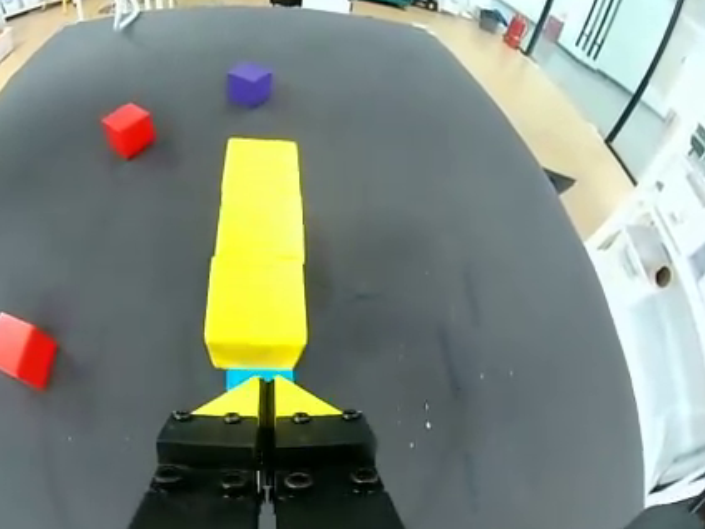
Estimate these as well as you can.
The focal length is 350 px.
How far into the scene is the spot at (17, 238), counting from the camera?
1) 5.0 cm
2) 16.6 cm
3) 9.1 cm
2
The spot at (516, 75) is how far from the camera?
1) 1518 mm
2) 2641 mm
2
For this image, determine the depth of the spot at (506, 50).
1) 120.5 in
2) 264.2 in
1
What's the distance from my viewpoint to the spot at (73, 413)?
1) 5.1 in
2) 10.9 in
1
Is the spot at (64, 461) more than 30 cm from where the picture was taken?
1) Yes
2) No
2
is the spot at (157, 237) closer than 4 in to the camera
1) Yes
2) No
2
